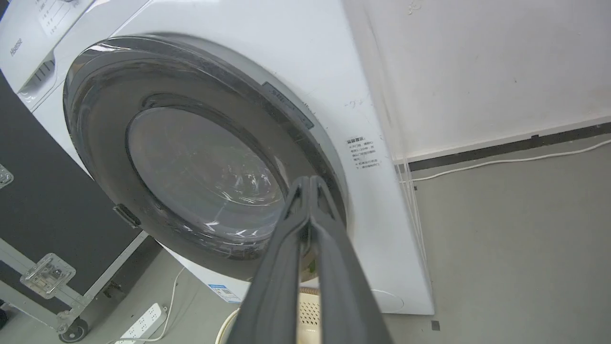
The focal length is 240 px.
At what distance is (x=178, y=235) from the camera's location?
49.9 cm

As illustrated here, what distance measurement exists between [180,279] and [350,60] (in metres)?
1.144

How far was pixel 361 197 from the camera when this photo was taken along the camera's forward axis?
0.334 metres

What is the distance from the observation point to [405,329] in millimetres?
525

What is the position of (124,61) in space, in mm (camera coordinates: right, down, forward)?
(-204, -121, 260)

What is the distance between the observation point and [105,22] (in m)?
0.279

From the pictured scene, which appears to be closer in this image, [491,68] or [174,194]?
[174,194]

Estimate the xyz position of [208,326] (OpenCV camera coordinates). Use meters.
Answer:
(-0.313, 0.516, 0.753)

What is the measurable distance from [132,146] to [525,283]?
841 mm

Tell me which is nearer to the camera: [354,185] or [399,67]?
[354,185]

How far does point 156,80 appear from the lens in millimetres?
267

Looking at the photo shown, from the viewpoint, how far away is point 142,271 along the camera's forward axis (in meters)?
1.193

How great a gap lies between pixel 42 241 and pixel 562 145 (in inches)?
72.45

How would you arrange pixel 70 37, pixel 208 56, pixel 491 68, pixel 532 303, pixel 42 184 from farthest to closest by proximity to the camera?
1. pixel 42 184
2. pixel 491 68
3. pixel 532 303
4. pixel 70 37
5. pixel 208 56

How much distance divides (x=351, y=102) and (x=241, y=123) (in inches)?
4.85

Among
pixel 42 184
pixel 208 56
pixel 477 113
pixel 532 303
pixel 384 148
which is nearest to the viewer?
pixel 208 56

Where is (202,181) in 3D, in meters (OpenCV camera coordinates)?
(-0.201, 0.025, 0.464)

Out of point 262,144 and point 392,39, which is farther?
point 392,39

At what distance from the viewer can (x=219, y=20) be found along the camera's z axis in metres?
0.238

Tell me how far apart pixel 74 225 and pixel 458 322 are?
4.447 ft

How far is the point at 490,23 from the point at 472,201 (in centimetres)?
49.4

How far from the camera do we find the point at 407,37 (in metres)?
0.663

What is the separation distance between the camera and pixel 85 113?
0.332m
